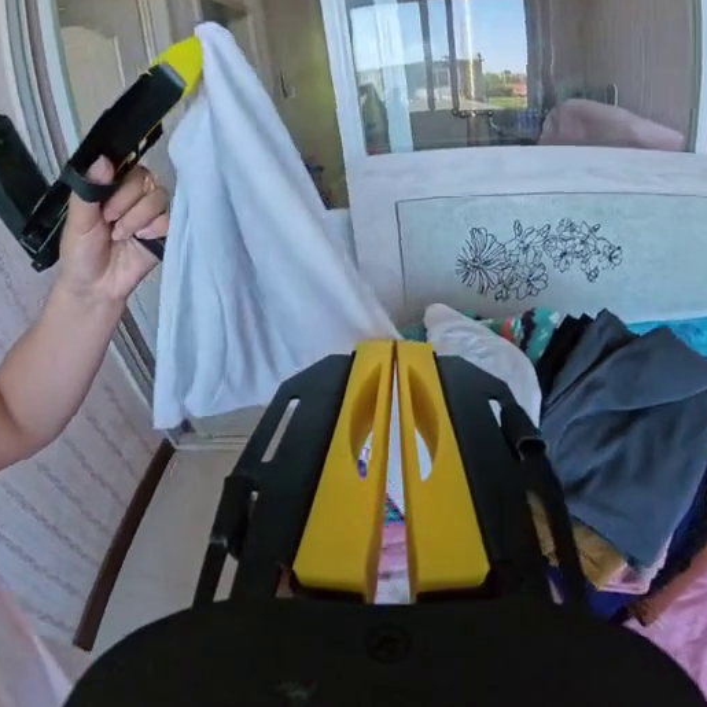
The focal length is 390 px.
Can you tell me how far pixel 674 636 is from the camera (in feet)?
1.049

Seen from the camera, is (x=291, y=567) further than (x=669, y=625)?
No

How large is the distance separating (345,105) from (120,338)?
1048 mm

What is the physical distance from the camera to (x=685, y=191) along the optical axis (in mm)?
613

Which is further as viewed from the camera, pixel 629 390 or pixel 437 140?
pixel 437 140

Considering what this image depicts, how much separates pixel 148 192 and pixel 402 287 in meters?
0.640

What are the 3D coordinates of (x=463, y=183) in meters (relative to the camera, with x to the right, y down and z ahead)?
(0.213, -0.335, 0.699)

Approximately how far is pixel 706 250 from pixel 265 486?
1.066m

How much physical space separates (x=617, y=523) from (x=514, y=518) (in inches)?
14.33

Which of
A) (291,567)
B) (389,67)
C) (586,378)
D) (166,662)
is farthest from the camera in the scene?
(389,67)

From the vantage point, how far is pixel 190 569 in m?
1.086

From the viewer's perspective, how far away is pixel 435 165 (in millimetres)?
690

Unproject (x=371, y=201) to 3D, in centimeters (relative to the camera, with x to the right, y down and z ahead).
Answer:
(3.3, -30.5, 74.2)

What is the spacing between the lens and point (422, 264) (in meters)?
0.792

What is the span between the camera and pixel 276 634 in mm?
47

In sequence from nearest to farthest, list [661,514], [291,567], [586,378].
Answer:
[291,567], [661,514], [586,378]

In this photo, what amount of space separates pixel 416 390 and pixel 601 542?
0.368 meters

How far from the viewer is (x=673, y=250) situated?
2.229 feet

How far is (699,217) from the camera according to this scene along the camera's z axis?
62.8 cm

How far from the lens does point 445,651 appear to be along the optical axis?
4.3 centimetres

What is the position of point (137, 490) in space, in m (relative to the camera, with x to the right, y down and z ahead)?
(-0.828, 0.523, 1.312)

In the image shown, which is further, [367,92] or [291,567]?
[367,92]

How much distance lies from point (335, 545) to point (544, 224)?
2.672ft
